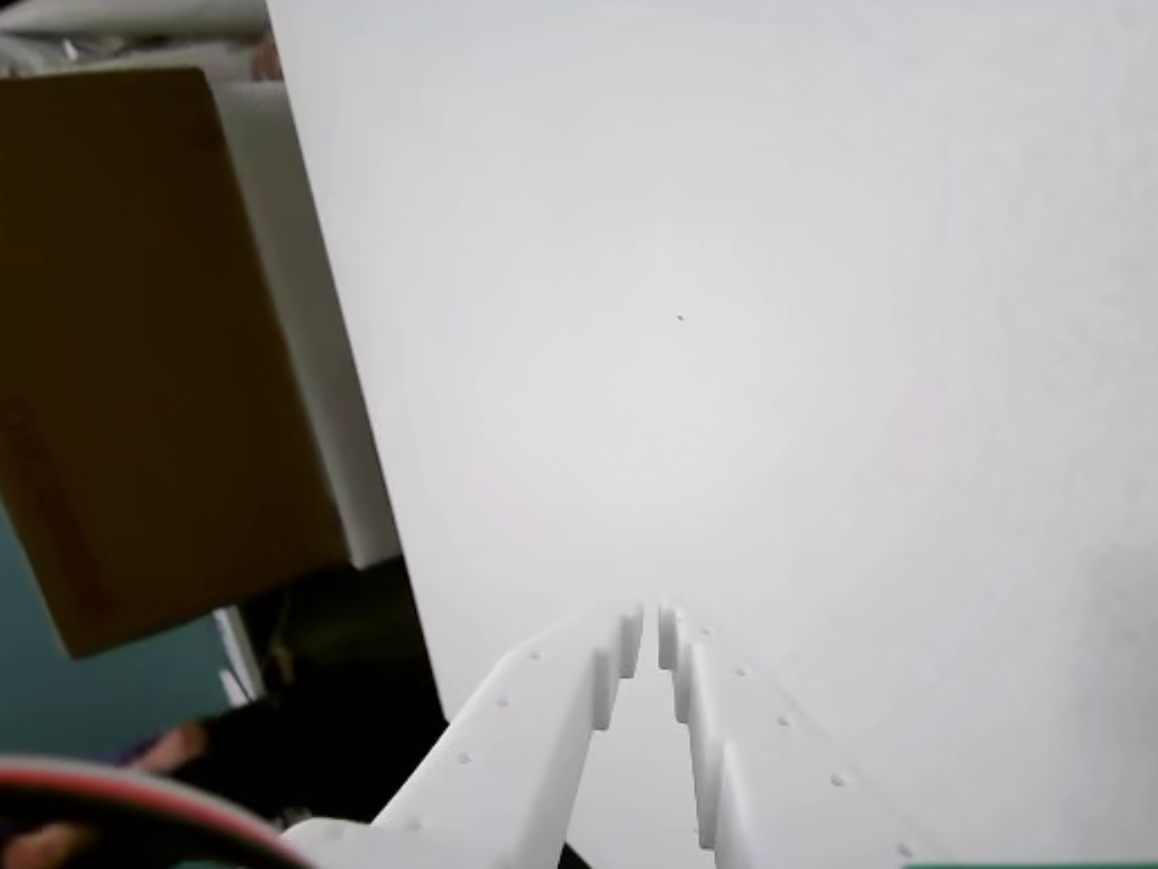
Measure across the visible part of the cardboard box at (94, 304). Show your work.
True size ~ 46.5 cm
Edge pixels: (27, 80), (188, 619)
Apparent size = sqrt((188 - 27)**2 + (619 - 80)**2) = 563 px
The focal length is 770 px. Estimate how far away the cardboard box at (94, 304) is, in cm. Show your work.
Depth = focal length * true size / apparent size = 770 * 46.5 / 563 = 63.6 cm
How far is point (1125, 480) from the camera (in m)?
0.123
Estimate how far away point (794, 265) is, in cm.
16.0
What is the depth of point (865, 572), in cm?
17.3
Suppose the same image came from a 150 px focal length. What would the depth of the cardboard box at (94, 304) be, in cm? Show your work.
Depth = focal length * true size / apparent size = 150 * 46.5 / 563 = 12.4 cm
